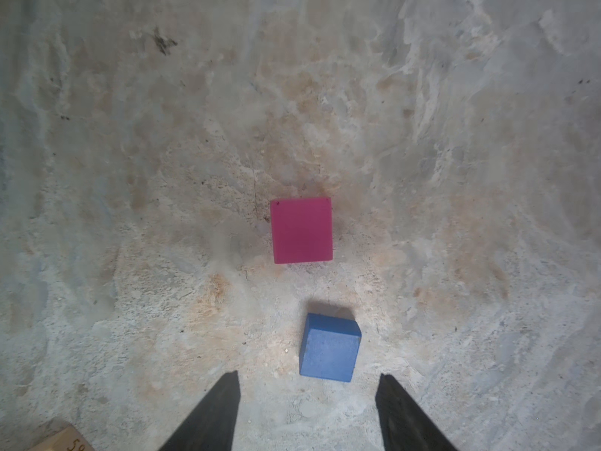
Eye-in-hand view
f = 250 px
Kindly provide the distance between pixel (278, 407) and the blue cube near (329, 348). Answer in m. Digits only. 0.059
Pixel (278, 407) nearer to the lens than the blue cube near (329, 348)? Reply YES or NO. NO
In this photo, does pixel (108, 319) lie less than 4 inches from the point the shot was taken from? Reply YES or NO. NO
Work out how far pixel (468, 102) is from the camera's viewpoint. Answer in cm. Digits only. 13.1
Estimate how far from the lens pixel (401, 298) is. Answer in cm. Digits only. 14.7
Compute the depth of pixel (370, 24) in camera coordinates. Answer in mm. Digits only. 126
